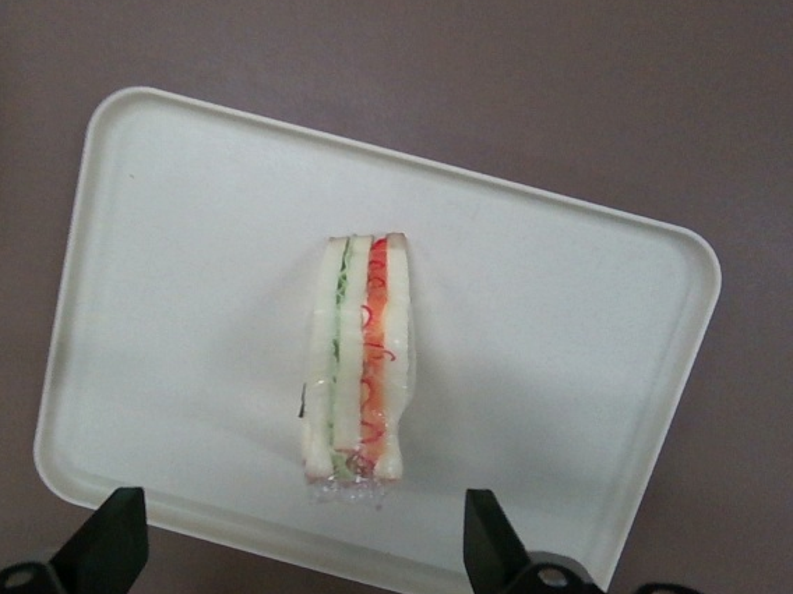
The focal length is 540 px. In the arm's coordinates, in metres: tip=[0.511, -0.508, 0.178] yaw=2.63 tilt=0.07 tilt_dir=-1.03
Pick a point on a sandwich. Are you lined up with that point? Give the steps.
Sandwich: at (356, 378)
Going straight down, the gripper lands at: (336, 403)
Error right in the image: about 0.010 m
Error up in the image: about 0.011 m
Image right, in the arm's axes = (cos(yaw), sin(yaw)) = (cos(2.63), sin(2.63)) = (-0.872, 0.490)
Image up, in the arm's axes = (-sin(yaw), cos(yaw)) = (-0.490, -0.872)
Move = error right * image right + error up * image up = 0.010 * (-0.872, 0.490) + 0.011 * (-0.490, -0.872) = (-0.014, -0.005) m
Goal = tip + move = (0.511, -0.508) + (-0.014, -0.005) = (0.497, -0.513) m
Distance to move = sqrt((-0.014)^2 + (-0.005)^2) = 0.015 m
Lined up (within 0.02 m)? 0.015 < 0.02, so yes
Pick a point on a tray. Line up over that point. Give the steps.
Tray: at (179, 275)
Going straight down, the gripper lands at: (336, 403)
Error right in the image: about -0.101 m
Error up in the image: about 0.059 m
Image right, in the arm's axes = (cos(yaw), sin(yaw)) = (cos(2.63), sin(2.63)) = (-0.872, 0.490)
Image up, in the arm's axes = (-sin(yaw), cos(yaw)) = (-0.490, -0.872)
Move = error right * image right + error up * image up = -0.101 * (-0.872, 0.490) + 0.059 * (-0.490, -0.872) = (0.059, -0.101) m
Goal = tip + move = (0.511, -0.508) + (0.059, -0.101) = (0.570, -0.609) m
Distance to move = sqrt(0.059^2 + (-0.101)^2) = 0.117 m
Lined up already (within 0.02 m)? 0.117 >= 0.02, so no
